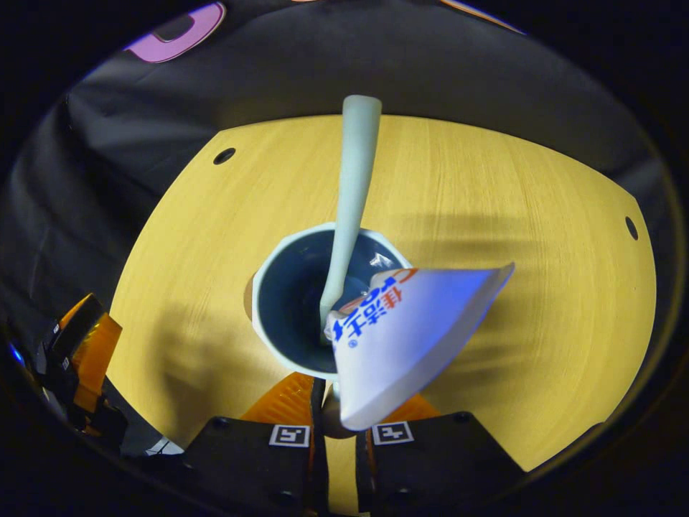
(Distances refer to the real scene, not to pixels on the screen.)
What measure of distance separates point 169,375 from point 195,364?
7.3cm

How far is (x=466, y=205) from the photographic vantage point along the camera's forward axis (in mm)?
250

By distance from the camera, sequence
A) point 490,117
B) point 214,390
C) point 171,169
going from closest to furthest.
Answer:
point 214,390, point 490,117, point 171,169

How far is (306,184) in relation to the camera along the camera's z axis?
306 millimetres

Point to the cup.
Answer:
(294, 301)

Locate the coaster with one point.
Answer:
[247,296]

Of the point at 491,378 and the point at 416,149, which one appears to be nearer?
the point at 491,378

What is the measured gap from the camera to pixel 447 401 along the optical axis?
0.165 metres

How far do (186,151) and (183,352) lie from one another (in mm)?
561

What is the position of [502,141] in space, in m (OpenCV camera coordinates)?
(0.289, -0.244, 0.290)

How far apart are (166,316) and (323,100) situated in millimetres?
501

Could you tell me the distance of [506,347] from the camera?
0.174 m

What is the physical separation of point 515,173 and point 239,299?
439 mm

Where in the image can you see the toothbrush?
(355, 179)

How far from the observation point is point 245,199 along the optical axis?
31.8 centimetres

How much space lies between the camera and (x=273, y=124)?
1.344ft

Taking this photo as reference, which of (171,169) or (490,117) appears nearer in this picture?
(490,117)

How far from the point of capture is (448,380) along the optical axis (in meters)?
0.175

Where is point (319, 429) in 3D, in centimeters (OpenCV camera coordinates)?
(-0.9, 7.3, 6.4)

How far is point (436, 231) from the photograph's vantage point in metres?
0.243
